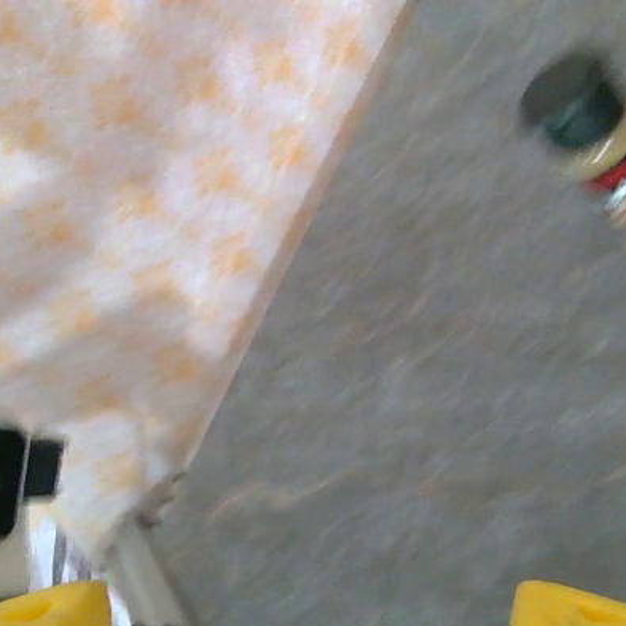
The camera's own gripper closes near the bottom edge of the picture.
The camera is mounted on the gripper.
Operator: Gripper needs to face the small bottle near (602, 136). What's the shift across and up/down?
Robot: right: 12.5 centimeters and up: 4.9 centimeters
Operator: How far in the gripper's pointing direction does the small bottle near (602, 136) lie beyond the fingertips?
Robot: 21.5 centimeters
